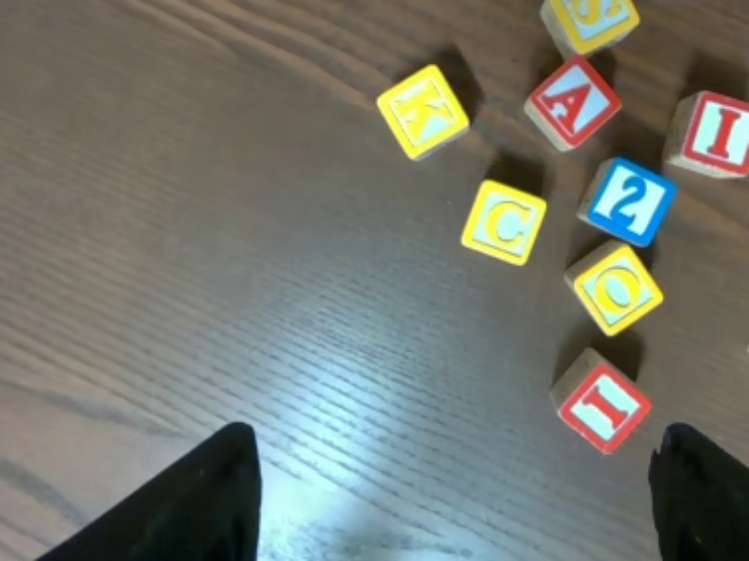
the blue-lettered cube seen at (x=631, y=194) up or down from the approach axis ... Down.
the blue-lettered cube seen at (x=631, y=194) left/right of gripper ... Right.
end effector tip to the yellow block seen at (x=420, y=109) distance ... 200 millimetres.
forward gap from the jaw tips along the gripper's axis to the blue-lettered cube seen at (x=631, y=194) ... 184 millimetres.
